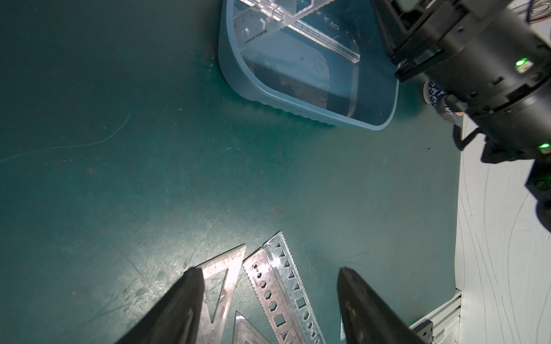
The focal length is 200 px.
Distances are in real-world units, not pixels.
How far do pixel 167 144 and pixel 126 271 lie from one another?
112mm

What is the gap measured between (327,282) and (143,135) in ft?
1.012

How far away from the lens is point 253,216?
24.1 centimetres

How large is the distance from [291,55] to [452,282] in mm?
731

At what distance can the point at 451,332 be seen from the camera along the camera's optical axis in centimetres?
59.1

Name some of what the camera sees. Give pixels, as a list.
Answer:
- clear straightedge [326, 41]

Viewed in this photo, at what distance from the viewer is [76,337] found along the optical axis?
16.2cm

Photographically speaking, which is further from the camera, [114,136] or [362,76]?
[362,76]

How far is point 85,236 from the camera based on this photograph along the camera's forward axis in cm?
16.1

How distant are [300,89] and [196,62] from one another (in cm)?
13.1

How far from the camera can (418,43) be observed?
157 mm

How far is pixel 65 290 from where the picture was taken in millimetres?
157

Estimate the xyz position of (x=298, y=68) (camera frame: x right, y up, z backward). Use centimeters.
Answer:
(3.0, 12.8, -26.0)

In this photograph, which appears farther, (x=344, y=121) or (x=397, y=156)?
(x=397, y=156)

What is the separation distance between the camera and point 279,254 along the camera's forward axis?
0.264 meters

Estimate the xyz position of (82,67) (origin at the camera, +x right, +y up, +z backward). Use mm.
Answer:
(-154, 78, -154)

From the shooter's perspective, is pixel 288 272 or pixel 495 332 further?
pixel 495 332

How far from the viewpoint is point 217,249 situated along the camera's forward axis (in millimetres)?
220
